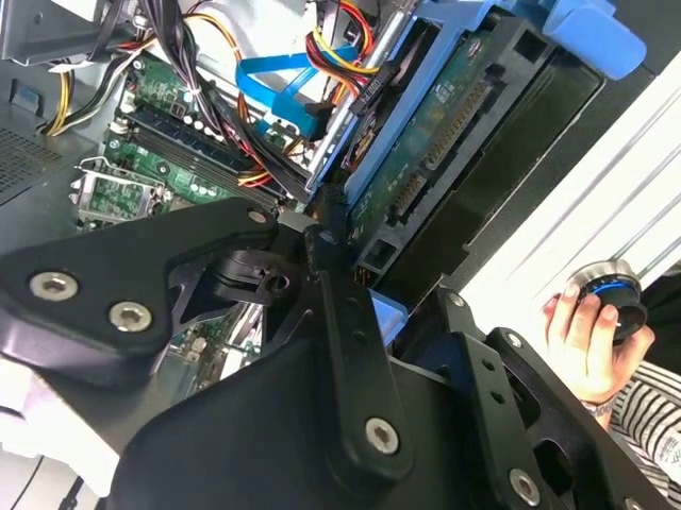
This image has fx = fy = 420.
- From the point at x=628, y=301, how far is the point at x=660, y=134, in centimetres? Number only.
= 15.3
- How far does the point at x=628, y=301 lie from the point of view of this shot, in centimetres? Number only.
= 39.5
- How far off is the point at x=560, y=189 from the point at x=518, y=357, in centimetres? Number only.
= 33.3
- depth of the point at x=633, y=339
Report lengths in centimetres. Number only.
= 42.1
- how far away is the point at x=660, y=134 from the camera in this shot
Report lengths in centimetres. Number only.
= 36.0
- For the log: distance between the point at x=655, y=310 and the point at x=633, y=339, in centimetres? Number only.
= 33.6
- Which one is less deep in the scene, the point at x=518, y=357 or the point at x=655, y=310?
= point at x=518, y=357
